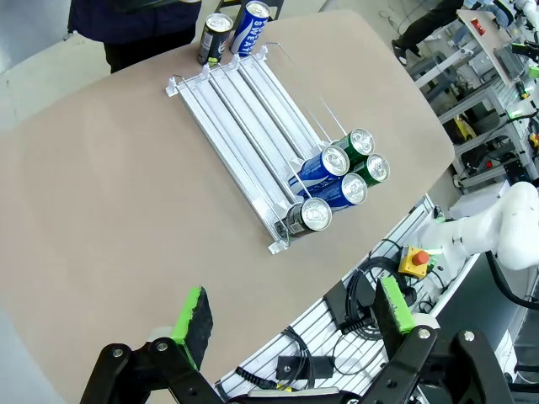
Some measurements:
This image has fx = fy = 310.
the Pepsi can near 326,167 width across - 52 millimetres
far object the rack near 258,132 vs the Pepsi can near 326,167 - the rack
